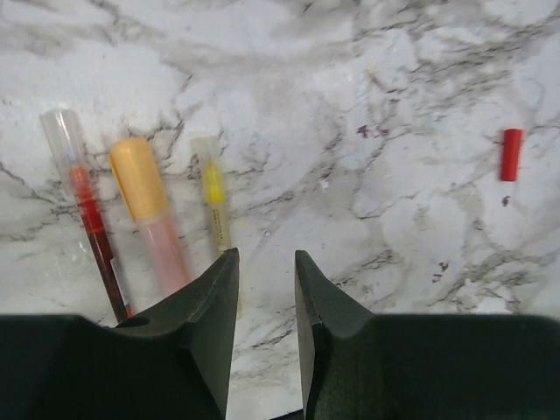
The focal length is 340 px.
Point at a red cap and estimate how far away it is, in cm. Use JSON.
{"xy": [514, 135], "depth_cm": 26.8}
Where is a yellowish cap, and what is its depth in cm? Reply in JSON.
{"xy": [131, 157], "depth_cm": 17.8}
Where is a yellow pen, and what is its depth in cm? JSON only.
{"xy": [206, 149], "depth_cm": 20.7}
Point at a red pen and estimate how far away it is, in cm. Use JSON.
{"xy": [61, 124], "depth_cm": 17.7}
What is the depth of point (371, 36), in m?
0.23
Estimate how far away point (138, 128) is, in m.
0.19
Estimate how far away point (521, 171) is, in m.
0.29
